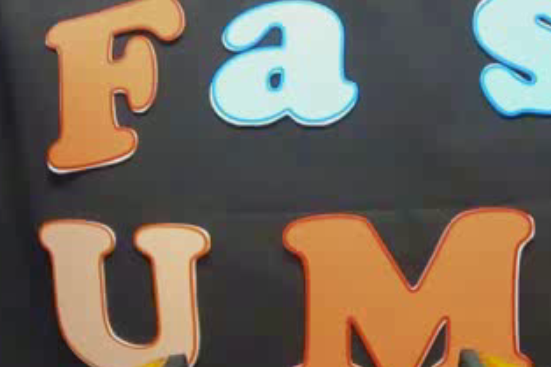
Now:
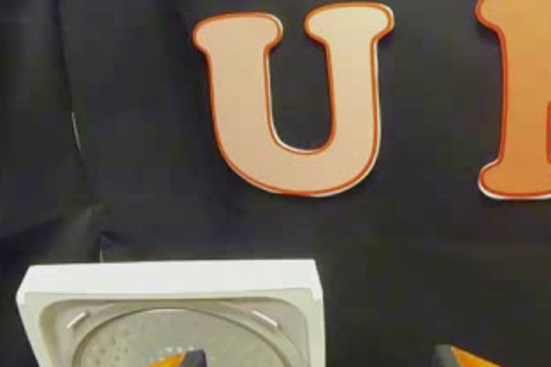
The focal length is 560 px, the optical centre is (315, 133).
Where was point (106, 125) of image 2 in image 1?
out of view
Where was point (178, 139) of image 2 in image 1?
[29, 315]
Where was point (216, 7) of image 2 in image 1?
[60, 211]
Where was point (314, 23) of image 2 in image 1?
[142, 239]
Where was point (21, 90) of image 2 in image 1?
out of view
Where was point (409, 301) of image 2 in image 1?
out of view
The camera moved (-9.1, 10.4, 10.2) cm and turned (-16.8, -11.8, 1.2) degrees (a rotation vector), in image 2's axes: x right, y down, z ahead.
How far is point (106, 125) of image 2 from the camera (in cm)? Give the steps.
Match in image 1: out of view, so can't triangulate
Depth by eye ≈ 98.6 cm
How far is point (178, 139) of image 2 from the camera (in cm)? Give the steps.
Match in image 1: (29, 315)
Lens distortion: too large to triangulate
Depth by eye ≈ 93.0 cm
